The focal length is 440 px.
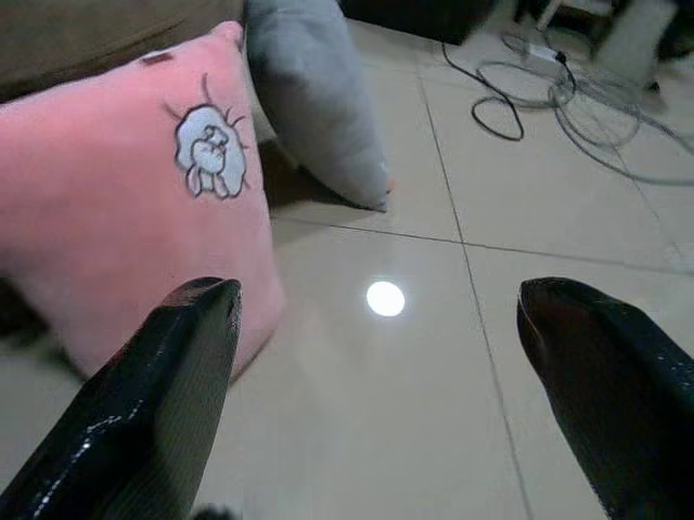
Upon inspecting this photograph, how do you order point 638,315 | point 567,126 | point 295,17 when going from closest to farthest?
1. point 638,315
2. point 295,17
3. point 567,126

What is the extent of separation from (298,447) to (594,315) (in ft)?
1.741

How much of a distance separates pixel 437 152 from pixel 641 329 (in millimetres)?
936

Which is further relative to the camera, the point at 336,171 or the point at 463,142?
the point at 463,142

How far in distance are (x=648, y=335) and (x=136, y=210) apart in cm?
34.1

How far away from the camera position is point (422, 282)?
74.9 centimetres

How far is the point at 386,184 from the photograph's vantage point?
792mm

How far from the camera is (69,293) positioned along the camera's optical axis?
331 mm

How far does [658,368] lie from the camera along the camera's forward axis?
6.4 centimetres

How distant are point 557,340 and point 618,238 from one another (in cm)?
100.8

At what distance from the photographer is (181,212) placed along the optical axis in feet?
1.194

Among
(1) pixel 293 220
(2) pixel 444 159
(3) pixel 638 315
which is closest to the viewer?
(3) pixel 638 315

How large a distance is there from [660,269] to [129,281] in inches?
39.37

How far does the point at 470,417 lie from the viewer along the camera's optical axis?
0.623 meters

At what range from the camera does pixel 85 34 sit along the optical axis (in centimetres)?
35.2

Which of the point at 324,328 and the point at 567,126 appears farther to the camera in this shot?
the point at 567,126

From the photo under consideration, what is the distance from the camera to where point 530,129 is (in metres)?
1.113

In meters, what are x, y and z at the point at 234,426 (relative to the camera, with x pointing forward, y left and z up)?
(0.541, 0.134, -0.210)

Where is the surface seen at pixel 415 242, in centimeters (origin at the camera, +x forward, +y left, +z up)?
(79.8, -13.1, 2.4)

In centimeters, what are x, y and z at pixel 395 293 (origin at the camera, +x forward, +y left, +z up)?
(72.1, -8.4, -6.1)

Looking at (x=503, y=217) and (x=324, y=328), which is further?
(x=503, y=217)

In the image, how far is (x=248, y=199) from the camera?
435mm

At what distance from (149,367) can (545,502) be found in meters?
0.672
